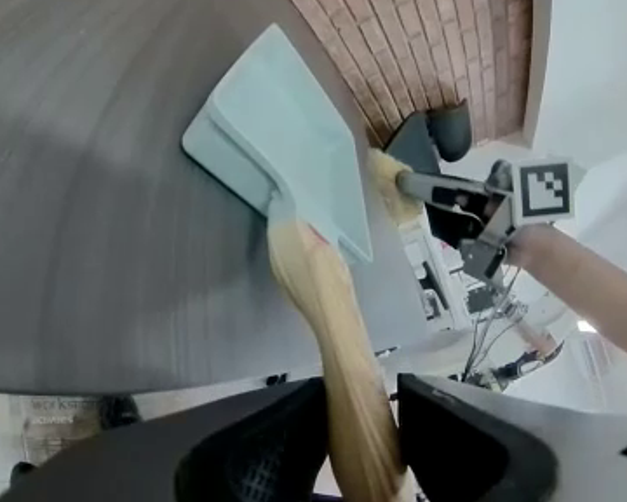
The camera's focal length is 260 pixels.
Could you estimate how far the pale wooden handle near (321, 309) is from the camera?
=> Depth: 100 millimeters.
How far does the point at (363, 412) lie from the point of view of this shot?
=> That's 78 millimeters.
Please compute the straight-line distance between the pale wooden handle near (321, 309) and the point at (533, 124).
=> Straight line: 1331 millimeters.
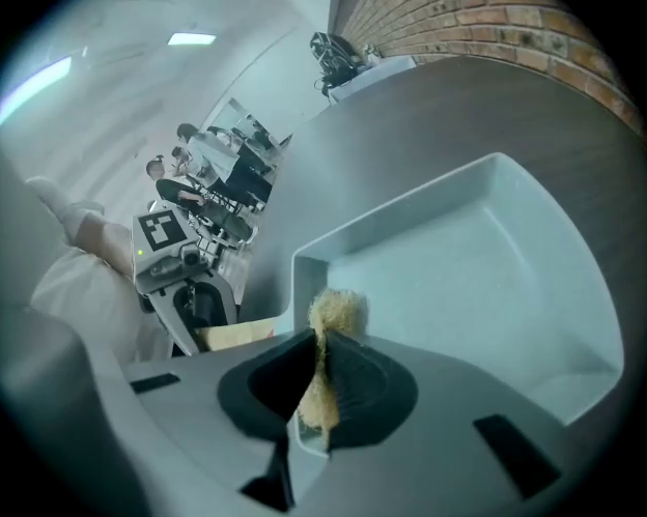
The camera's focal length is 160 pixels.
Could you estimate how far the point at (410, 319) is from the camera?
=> Depth: 105 millimeters.
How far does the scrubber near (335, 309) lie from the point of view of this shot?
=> That's 124 millimeters.
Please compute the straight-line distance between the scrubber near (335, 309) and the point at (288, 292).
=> Straight line: 86 millimeters.
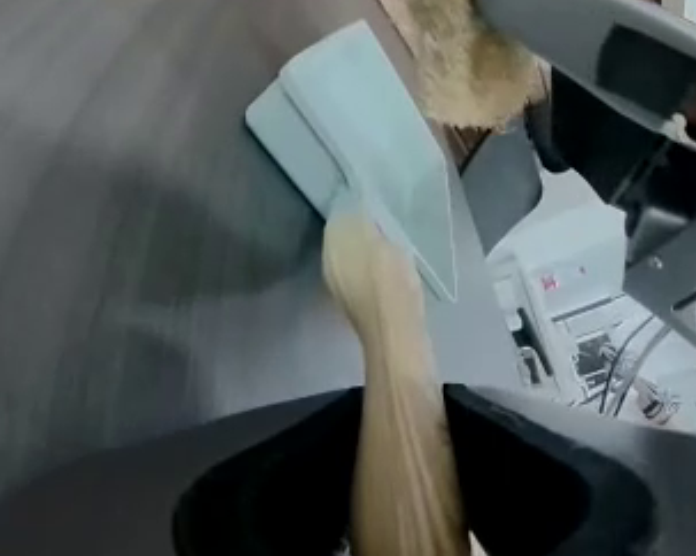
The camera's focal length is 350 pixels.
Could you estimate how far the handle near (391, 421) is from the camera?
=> Depth: 90 millimeters.
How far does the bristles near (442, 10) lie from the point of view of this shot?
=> That's 95 millimeters.
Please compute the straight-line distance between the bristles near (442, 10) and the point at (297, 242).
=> Straight line: 110 millimeters.
